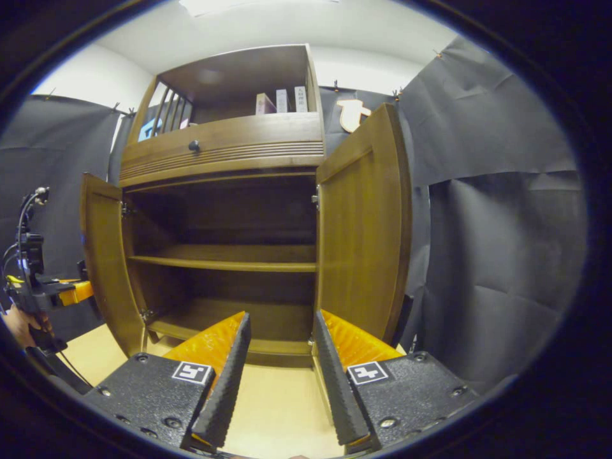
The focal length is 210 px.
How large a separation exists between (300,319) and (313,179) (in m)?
0.504

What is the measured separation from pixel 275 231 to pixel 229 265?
0.952 ft

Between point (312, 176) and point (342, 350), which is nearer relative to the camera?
point (342, 350)

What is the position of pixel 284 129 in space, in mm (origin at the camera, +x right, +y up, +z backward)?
(-38, 233, -371)

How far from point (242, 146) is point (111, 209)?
1.176 ft

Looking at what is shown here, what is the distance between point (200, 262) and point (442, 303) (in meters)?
0.931

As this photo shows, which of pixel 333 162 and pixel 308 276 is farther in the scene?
pixel 308 276

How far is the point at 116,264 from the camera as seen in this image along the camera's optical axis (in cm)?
33.1

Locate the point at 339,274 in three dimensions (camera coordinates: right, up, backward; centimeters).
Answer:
(4.7, -7.0, -27.5)

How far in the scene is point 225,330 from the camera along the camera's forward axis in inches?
4.28

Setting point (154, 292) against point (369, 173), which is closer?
point (369, 173)

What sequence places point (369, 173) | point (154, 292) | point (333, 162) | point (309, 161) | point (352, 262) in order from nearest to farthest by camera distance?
point (369, 173), point (352, 262), point (333, 162), point (309, 161), point (154, 292)

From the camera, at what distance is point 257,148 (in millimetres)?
366

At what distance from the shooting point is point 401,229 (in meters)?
0.123

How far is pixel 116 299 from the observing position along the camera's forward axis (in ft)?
1.019

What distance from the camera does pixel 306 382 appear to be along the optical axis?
422 mm

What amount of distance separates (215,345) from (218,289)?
74.1 cm

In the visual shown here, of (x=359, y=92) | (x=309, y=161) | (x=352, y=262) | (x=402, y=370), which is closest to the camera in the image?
(x=402, y=370)

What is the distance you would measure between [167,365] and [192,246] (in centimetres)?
61.2

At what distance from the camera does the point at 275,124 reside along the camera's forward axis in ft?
1.214

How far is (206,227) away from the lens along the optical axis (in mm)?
667

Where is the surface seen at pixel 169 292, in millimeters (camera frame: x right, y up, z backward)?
(-472, -252, -571)

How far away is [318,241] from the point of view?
0.397 meters
